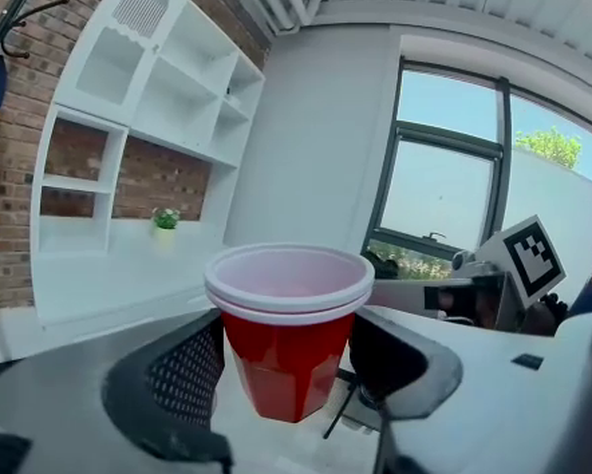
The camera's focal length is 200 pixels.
- Can you measure the red cup at pixel (288, 331) to the point at (470, 170), in m?
= 1.83
- Can you measure the point at (405, 127) to the point at (283, 103), in m?
= 0.98
- Can you measure the point at (474, 177) to the point at (216, 367), in m?
= 1.86
- Can you measure the point at (421, 55) to the point at (352, 149), in m?
= 1.16
- From the camera, how far is the red cup at pixel (288, 331), in m?
= 0.08
